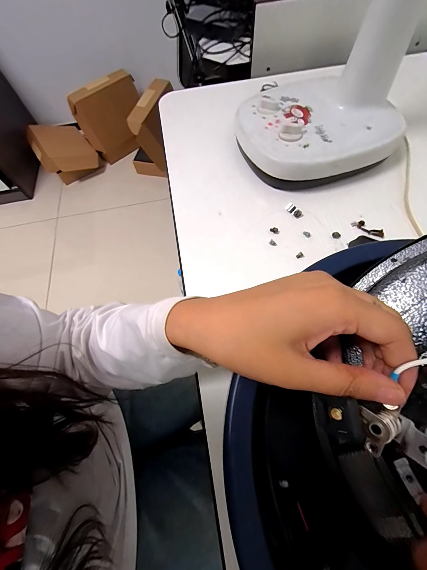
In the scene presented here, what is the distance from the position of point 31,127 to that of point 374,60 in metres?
1.614

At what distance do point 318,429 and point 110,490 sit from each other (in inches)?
12.53

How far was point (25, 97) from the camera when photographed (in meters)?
1.390

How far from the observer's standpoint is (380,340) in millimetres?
122

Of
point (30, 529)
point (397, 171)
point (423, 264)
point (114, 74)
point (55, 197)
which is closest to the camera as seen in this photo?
point (423, 264)

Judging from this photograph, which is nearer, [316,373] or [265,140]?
[316,373]

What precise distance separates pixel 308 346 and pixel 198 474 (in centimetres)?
37.5

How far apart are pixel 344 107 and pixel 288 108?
8.0cm

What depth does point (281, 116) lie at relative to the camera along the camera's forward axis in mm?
337

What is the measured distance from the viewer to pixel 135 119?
1.120 metres

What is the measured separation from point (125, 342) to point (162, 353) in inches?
1.62

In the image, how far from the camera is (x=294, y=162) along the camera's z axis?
304 millimetres

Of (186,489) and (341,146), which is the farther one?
(186,489)

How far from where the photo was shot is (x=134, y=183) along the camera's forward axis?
135.1cm

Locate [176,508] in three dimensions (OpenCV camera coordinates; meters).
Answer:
(-0.055, 0.331, 0.358)

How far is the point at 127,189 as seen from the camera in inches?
52.87

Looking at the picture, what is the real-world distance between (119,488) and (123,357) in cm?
28.0

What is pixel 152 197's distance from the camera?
1.293 meters

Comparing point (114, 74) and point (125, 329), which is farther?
point (114, 74)

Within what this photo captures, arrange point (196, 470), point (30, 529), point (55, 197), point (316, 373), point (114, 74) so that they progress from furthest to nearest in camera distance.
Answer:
point (55, 197), point (114, 74), point (196, 470), point (30, 529), point (316, 373)

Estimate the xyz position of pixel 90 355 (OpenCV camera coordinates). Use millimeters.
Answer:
(-120, 68, 235)

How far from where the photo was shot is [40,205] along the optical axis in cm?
134.0

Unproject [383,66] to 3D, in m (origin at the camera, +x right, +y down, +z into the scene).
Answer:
(0.206, -0.264, 0.291)
